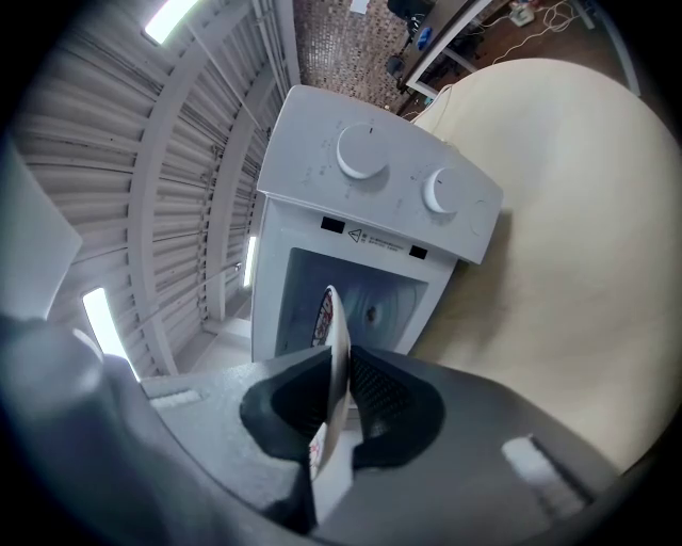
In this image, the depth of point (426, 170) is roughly 11 cm.
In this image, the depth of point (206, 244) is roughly 229 cm.
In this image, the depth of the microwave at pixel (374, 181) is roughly 12 cm.
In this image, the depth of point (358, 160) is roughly 10 cm.
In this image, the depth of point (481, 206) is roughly 13 cm.
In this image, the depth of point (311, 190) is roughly 11 cm.
